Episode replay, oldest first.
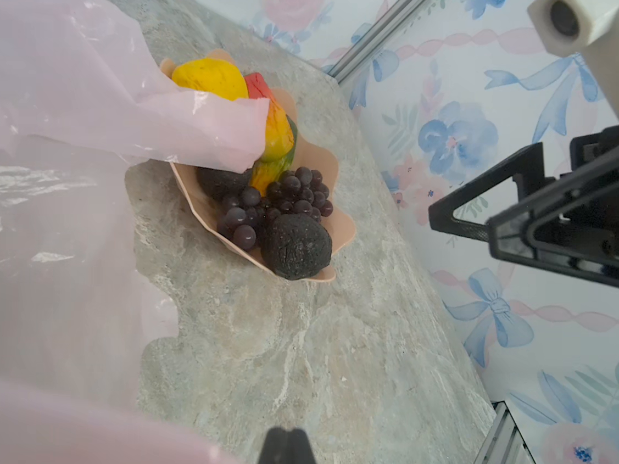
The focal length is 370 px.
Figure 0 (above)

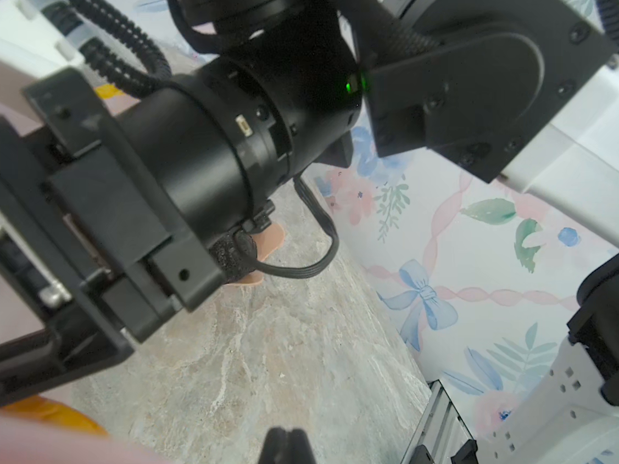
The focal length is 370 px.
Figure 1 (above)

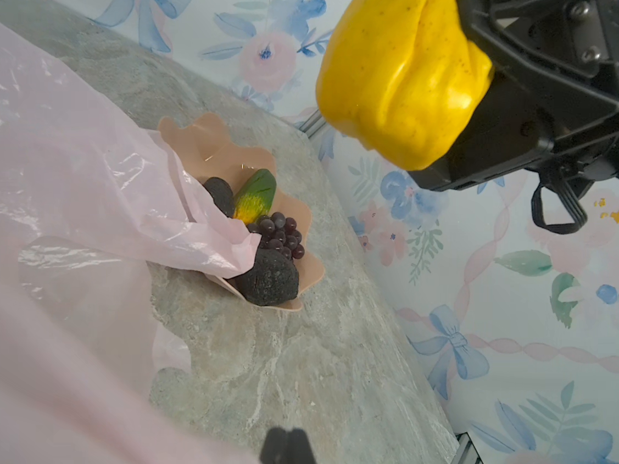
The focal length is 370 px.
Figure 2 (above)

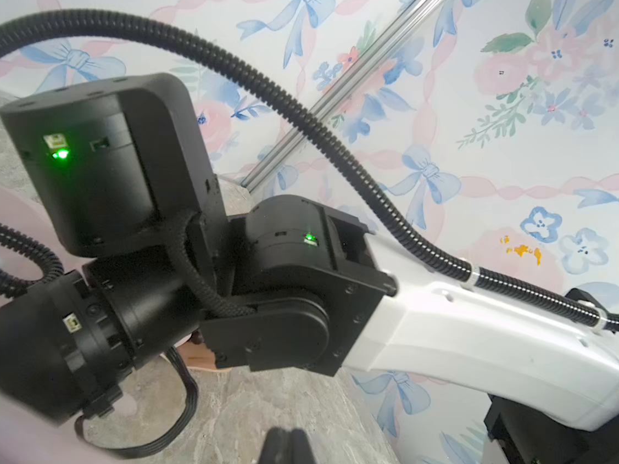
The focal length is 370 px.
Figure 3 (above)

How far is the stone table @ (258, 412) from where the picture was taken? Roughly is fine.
approx. 19 inches
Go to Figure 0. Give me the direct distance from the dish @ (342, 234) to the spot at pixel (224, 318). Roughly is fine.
approx. 7 inches
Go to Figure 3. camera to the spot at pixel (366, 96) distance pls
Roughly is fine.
approx. 35 inches
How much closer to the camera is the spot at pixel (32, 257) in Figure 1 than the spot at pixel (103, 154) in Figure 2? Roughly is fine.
5 inches
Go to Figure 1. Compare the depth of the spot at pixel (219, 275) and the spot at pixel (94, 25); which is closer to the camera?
the spot at pixel (219, 275)
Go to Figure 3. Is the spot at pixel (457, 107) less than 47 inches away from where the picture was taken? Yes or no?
yes
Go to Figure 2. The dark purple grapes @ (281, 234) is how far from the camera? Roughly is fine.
approx. 17 inches
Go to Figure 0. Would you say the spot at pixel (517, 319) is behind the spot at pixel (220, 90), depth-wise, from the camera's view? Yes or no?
yes
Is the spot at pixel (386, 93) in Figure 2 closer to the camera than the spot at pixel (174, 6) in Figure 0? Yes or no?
yes
